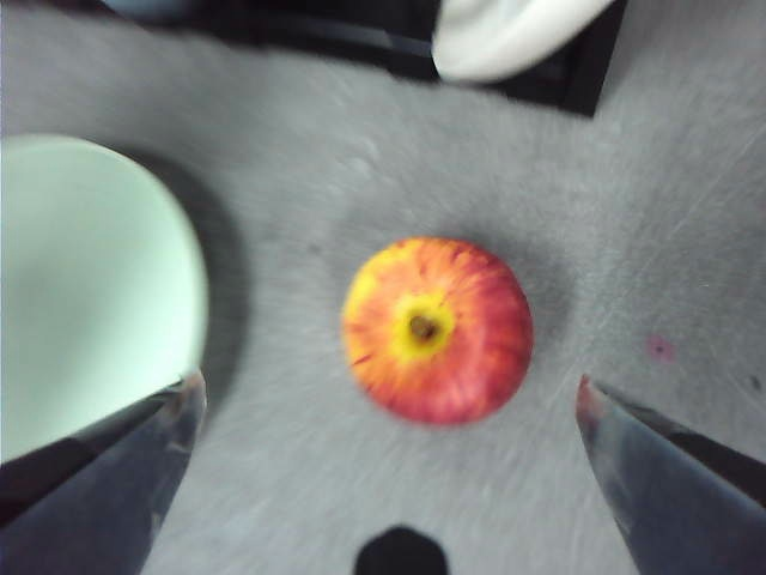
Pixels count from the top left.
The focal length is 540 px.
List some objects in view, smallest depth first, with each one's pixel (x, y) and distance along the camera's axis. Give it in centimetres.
- red yellow apple: [436, 330]; 18.2 cm
- white plastic object: [473, 40]; 19.7 cm
- black tray: [393, 35]; 26.3 cm
- light green plate: [104, 285]; 27.8 cm

